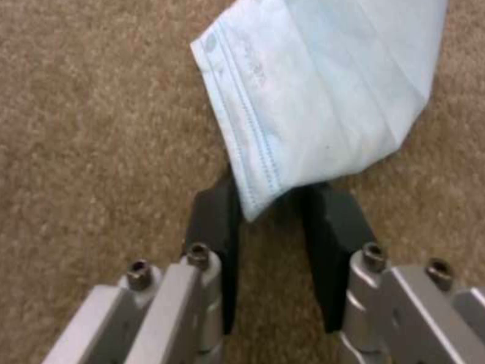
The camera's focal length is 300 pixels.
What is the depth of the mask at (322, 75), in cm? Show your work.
Actual size ~ 9.8 cm
Edge pixels: (213, 110), (441, 38)
Size in the image = sqrt((441 - 213)**2 + (110 - 38)**2) = 239 px
Depth = focal length * actual size / size in the image = 300 * 9.8 / 239 = 12.3 cm
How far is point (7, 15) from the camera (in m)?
0.155
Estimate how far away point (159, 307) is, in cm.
6.3
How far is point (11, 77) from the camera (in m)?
0.141
